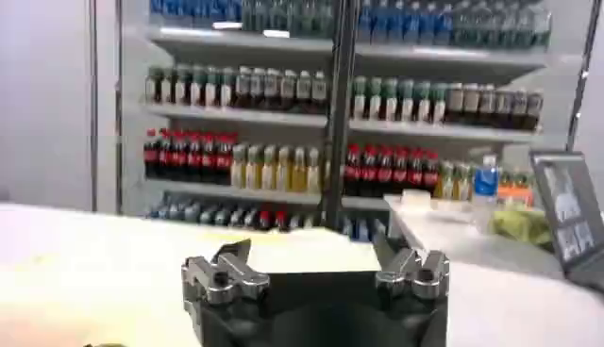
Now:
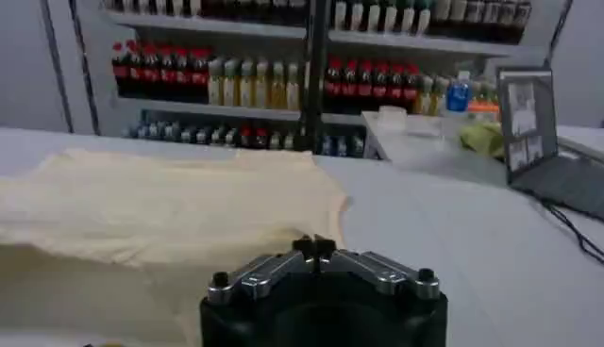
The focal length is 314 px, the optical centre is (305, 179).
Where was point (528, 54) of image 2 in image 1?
[546, 141]
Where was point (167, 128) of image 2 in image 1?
[187, 210]
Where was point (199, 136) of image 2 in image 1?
[218, 219]
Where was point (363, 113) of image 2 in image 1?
[386, 196]
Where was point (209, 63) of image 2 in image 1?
[233, 148]
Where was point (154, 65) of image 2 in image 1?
[182, 150]
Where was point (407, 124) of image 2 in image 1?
[432, 208]
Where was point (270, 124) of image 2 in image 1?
[289, 208]
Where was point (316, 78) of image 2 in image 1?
[337, 163]
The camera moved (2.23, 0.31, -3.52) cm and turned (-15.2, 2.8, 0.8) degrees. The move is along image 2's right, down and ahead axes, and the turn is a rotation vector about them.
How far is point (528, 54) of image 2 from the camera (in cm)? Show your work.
Same point in image 1: (546, 141)
Lens distortion: small
Corrected for the turn = (546, 141) rotated by (15.2, -2.8, -0.8) degrees = (537, 51)
Shift in x = 537 - 528 = 9 px, too small to triangulate
Depth: about 137.3 cm
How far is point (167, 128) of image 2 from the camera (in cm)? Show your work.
Same point in image 1: (187, 210)
Lens distortion: small
Corrected for the turn = (187, 210) rotated by (15.2, -2.8, -0.8) degrees = (168, 128)
Shift in x = 168 - 167 = 1 px, too small to triangulate
Depth: about 149.6 cm
